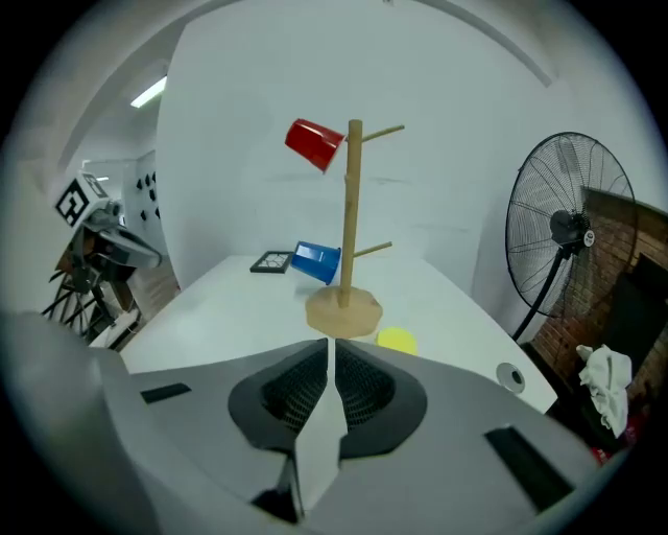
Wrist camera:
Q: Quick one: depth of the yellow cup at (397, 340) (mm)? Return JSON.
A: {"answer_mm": 163}
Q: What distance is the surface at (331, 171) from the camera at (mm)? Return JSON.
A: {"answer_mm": 481}
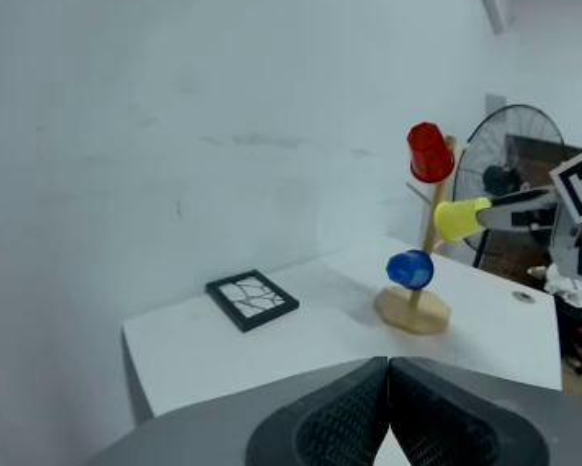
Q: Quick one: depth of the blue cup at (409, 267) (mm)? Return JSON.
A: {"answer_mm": 338}
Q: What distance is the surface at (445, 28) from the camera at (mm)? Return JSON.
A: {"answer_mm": 712}
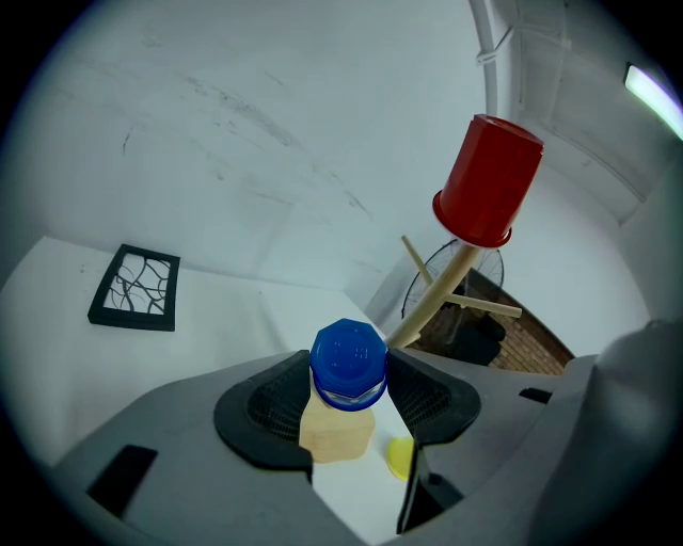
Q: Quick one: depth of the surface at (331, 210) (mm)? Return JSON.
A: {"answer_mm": 382}
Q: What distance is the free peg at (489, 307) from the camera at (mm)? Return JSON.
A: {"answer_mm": 110}
